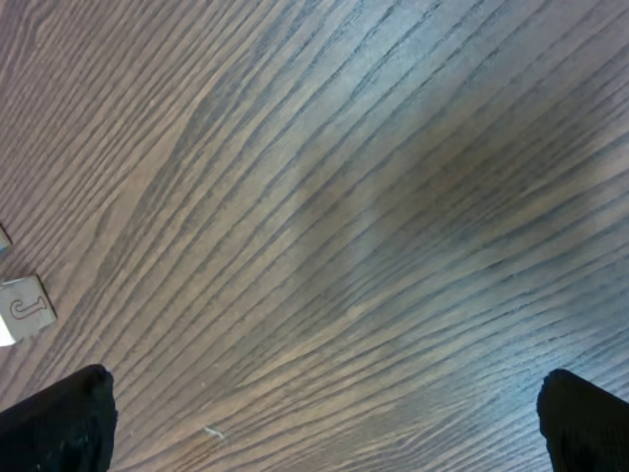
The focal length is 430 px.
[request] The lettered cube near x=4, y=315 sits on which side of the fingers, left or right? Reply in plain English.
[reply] From the hand's current position, the lettered cube near x=4, y=315 is to the left.
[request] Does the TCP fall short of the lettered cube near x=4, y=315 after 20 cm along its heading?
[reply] nope
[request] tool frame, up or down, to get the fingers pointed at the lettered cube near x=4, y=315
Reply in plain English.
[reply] In the tool frame, pointing straight at the lettered cube near x=4, y=315 requires the gripper to move down.
